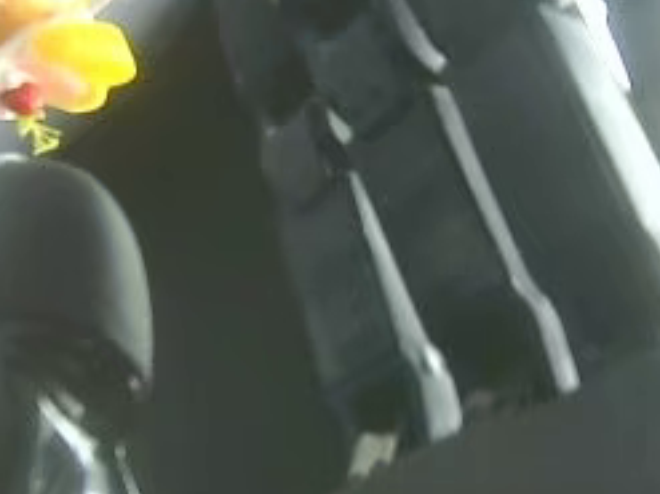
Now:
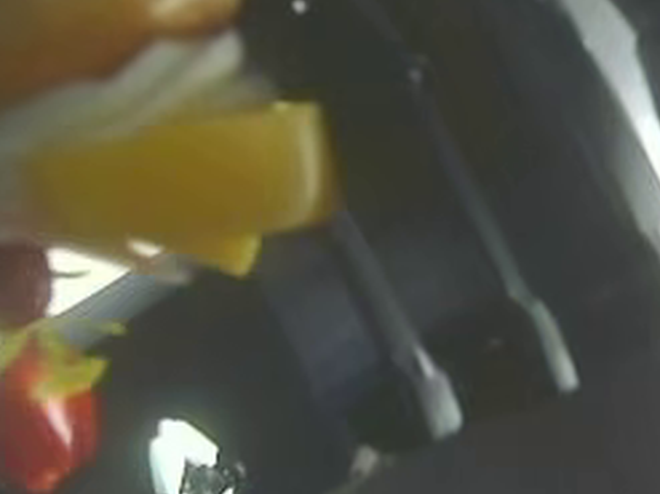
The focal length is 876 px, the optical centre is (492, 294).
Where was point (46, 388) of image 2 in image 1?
out of view
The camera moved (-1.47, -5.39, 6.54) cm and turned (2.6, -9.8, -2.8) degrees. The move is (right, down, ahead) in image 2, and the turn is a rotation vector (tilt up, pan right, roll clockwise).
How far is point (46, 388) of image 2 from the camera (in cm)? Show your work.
Match in image 1: out of view, so can't triangulate
Depth by eye ≈ 41.4 cm
